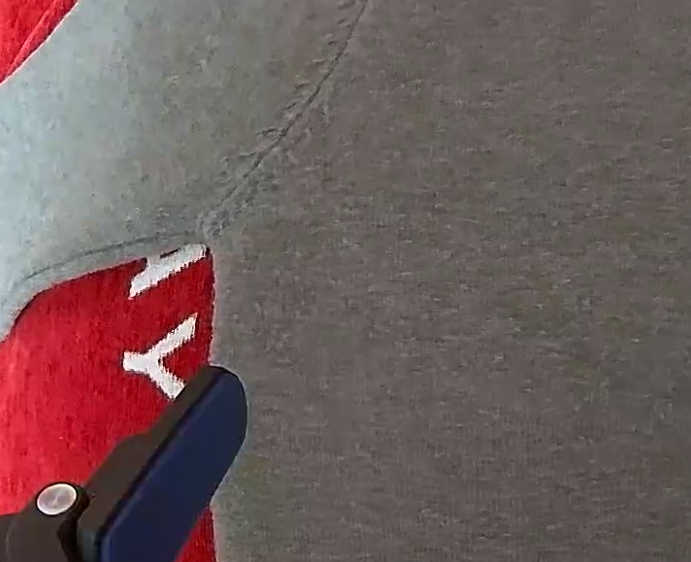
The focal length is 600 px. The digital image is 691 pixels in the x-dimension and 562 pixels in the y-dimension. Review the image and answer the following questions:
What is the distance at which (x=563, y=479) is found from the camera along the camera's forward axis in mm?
158

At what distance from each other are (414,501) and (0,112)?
0.28m

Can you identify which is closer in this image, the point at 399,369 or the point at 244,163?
the point at 399,369

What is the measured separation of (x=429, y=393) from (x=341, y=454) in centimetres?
3.4

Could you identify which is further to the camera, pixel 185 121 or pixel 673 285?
pixel 185 121

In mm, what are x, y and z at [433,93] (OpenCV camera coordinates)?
(27, -60, 185)

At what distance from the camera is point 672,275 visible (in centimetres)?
15.6

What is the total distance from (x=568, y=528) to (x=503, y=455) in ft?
0.10

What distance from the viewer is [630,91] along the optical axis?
0.17m

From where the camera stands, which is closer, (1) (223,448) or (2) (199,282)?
(1) (223,448)

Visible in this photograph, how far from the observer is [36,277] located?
22.9 cm

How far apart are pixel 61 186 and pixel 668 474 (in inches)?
9.96

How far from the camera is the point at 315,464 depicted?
18.2cm

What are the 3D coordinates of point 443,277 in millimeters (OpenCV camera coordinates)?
(29, -1, 177)

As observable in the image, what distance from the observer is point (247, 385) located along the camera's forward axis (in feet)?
0.63

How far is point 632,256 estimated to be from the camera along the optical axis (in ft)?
0.53

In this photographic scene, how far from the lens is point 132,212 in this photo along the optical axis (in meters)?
0.21
